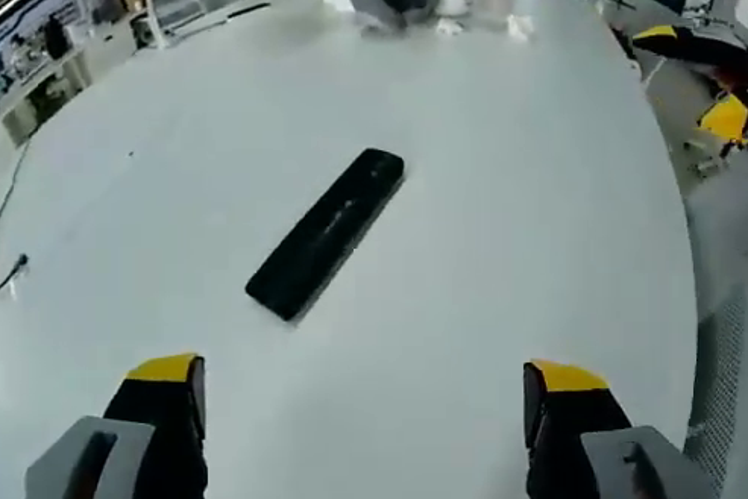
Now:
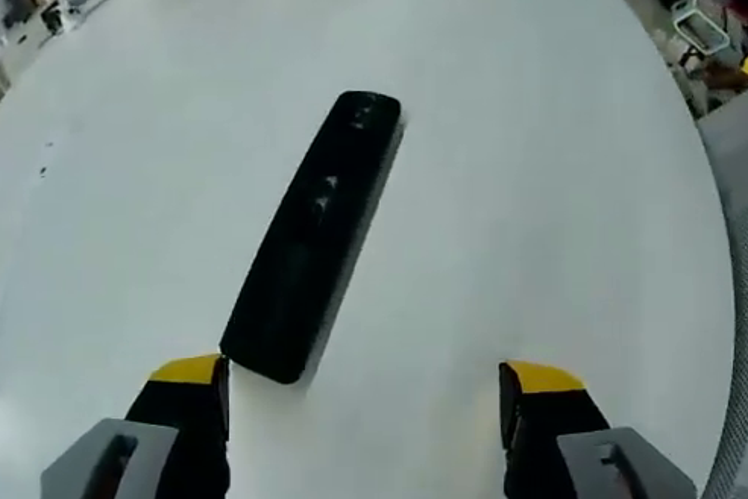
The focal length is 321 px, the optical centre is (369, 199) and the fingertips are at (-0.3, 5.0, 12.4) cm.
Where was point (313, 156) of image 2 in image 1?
[337, 186]
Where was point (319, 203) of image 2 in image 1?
[335, 215]
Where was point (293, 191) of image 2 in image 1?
[320, 204]
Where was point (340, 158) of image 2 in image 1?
[356, 190]
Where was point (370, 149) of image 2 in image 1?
[378, 188]
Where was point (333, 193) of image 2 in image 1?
[345, 210]
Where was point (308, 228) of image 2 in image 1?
[327, 229]
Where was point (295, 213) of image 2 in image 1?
[319, 216]
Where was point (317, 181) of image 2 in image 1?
[338, 201]
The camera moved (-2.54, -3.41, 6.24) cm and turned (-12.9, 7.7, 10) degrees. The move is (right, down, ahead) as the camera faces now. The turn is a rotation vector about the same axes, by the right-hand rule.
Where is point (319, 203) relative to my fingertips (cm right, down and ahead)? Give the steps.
In image 1: (335, 215)
Lens distortion: small
Without the rotation = (335, 215) rotated by (12.9, -7.7, -10) degrees = (287, 152)
Parallax in y = 152 − 203 = -51 px
Pixels from centre = 152 − 199 = -47 px
Depth = (focal length × move down − pixels from centre × move ahead) / parallax = (321 × (-3.41) − (-47) × 6.24) / (-51) = (-1094.61 − (-293.28)) / (-51) = -801.33 / (-51) = 15.7 cm
Right of the camera = (x − centre x) × depth / focal length = (319 − 369) × 15.7 / 321 = -2.4 cm
Down from the camera = (y − centre y) × depth / focal length = (203 − 199) × 15.7 / 321 = 0.2 cm
From the fingertips = (right, down, depth) − fingertips = (-2.4, 0.2, 15.7) − (-0.3, 5.0, 12.4) = (-2.1, -4.8, 3.3) cm
If I closed now, would that point be between the fingertips? no
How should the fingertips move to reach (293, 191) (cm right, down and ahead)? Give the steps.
In image 1: (320, 204)
Lens distortion: small
Without the rotation = (320, 204) rotated by (12.9, -7.7, -10) degrees = (268, 143)
Parallax in y = 143 − 191 = -48 px
Pixels from centre = 143 − 199 = -56 px
Depth = (focal length × move down − pixels from centre × move ahead) / parallax = (321 × (-3.41) − (-56) × 6.24) / (-48) = (-1094.61 − (-349.44)) / (-48) = -745.17 / (-48) = 15.5 cm
Right of the camera = (x − centre x) × depth / focal length = (293 − 369) × 15.5 / 321 = -3.7 cm
Down from the camera = (y − centre y) × depth / focal length = (191 − 199) × 15.5 / 321 = -0.4 cm
From the fingertips = (right, down, depth) − fingertips = (-3.7, -0.4, 15.5) − (-0.3, 5.0, 12.4) = (-3.4, -5.4, 3.1) cm
If I closed now, would that point be between the fingertips? no
